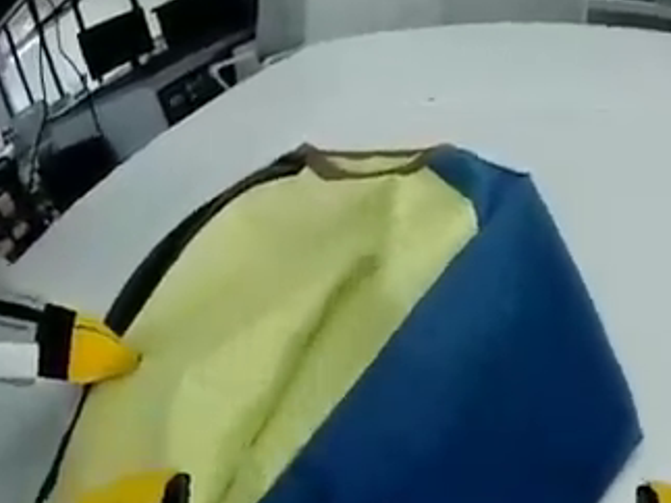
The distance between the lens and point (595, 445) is 13.9 centimetres.
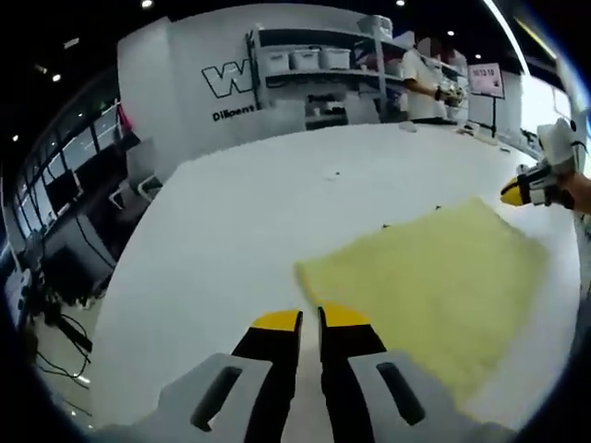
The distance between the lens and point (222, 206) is 36.0 centimetres.
